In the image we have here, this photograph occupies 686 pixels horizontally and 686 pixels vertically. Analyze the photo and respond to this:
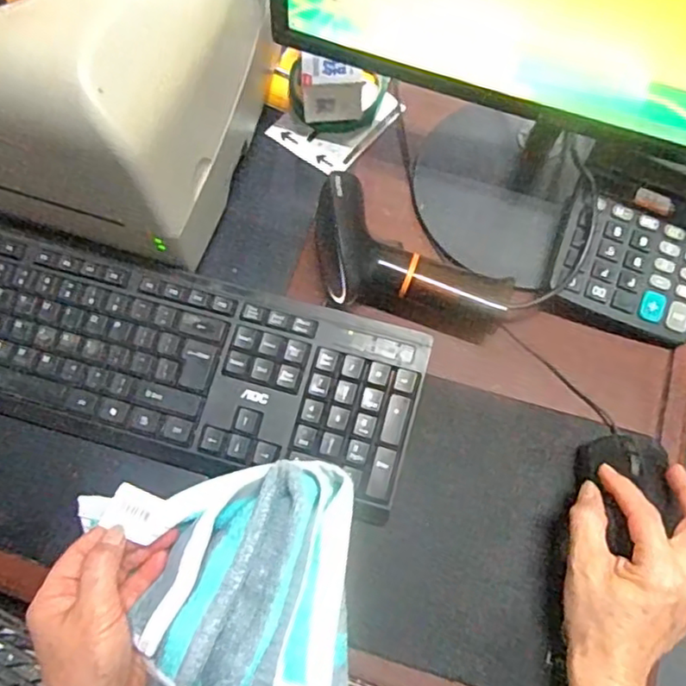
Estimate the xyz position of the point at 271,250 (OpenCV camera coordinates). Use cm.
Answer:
(-5.9, -7.4, 50.3)

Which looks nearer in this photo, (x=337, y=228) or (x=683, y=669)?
(x=337, y=228)

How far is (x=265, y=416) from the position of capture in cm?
43.0

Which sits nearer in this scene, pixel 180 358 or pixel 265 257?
pixel 180 358

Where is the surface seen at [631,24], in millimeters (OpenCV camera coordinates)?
(165, -182, 373)

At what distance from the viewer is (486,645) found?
40.5 centimetres

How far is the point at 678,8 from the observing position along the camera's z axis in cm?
35.7

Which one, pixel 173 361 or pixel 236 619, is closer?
pixel 236 619

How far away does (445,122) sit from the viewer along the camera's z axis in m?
0.547

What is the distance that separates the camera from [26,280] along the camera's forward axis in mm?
456

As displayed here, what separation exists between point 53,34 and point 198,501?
0.925 ft

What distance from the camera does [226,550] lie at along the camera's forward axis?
1.190 feet

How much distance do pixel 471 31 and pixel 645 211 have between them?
0.639 feet

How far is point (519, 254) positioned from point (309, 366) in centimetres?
19.6

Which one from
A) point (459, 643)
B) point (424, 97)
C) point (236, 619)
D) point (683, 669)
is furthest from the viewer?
point (683, 669)

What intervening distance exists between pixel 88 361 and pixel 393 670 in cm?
29.7

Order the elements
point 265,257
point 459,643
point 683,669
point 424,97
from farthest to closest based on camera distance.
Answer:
point 683,669, point 424,97, point 265,257, point 459,643

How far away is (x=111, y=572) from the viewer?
0.338 metres

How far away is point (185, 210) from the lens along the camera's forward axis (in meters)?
0.424

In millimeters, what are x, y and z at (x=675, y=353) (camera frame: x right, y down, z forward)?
(252, 9, 484)

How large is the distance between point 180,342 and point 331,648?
228 millimetres

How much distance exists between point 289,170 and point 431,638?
0.378m

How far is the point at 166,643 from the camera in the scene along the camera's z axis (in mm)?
341
